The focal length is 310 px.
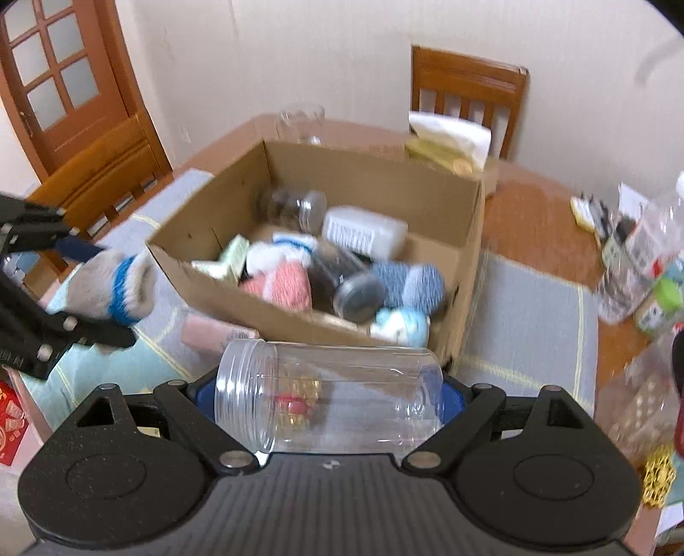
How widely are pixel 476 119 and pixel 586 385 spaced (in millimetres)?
943

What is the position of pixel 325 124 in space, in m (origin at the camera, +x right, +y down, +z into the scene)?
(-0.015, -0.367, 0.625)

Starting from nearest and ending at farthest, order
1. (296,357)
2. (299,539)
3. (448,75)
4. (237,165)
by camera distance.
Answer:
(299,539), (296,357), (237,165), (448,75)

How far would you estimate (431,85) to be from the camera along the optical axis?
2.705ft

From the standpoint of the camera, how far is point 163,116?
157.2 cm

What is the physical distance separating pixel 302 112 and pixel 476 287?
392 mm

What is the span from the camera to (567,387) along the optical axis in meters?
0.252

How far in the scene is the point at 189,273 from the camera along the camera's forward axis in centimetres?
25.1

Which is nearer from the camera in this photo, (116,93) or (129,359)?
(129,359)

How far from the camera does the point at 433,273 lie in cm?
29.6

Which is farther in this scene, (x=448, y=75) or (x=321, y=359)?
(x=448, y=75)

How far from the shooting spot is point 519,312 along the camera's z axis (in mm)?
313

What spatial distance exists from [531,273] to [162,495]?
0.418m

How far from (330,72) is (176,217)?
1.050 meters

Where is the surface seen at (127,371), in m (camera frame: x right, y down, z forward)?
(-0.233, 0.089, 0.299)

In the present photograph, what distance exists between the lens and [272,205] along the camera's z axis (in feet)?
1.301

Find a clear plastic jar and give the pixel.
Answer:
(329, 394)

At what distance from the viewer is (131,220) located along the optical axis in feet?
1.522
